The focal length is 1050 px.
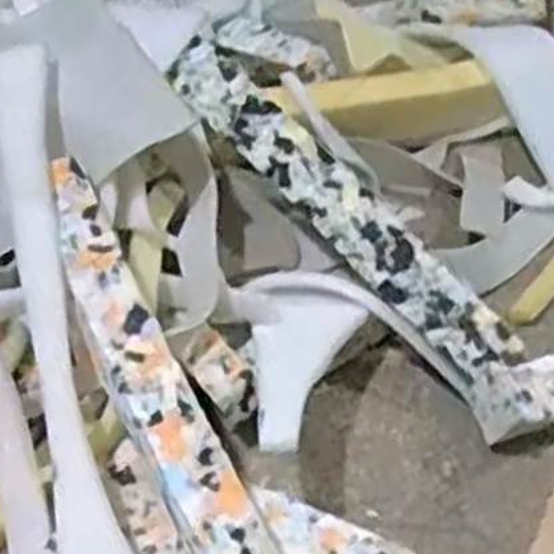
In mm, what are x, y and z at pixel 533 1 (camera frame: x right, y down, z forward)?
(277, -297, 1148)

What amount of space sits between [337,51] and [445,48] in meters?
0.180

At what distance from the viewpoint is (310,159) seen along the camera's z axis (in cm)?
78.5

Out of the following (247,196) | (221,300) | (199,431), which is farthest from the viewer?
(247,196)

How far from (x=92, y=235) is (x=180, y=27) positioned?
9.15 inches

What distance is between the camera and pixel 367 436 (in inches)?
29.10

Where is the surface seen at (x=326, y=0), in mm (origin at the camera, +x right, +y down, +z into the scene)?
(54, -304, 1165)

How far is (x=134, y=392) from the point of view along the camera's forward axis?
0.636 metres

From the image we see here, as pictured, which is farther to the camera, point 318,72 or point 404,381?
point 318,72

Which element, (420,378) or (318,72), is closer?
(420,378)

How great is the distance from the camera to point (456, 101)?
3.159ft

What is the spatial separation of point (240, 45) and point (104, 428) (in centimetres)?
42.2

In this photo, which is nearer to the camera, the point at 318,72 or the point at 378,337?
the point at 378,337

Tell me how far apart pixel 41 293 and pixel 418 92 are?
41.8 cm

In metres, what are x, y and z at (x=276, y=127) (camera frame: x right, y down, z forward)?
(-0.001, -0.113, 0.799)

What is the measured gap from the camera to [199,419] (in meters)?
0.630

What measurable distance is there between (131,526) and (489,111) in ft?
1.778

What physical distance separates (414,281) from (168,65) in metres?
0.257

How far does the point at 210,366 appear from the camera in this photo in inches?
28.31

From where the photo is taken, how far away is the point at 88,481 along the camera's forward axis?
0.641 meters

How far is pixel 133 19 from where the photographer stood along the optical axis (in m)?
0.806

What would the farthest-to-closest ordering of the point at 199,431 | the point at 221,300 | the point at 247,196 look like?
the point at 247,196, the point at 221,300, the point at 199,431

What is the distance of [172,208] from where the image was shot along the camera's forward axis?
31.54 inches
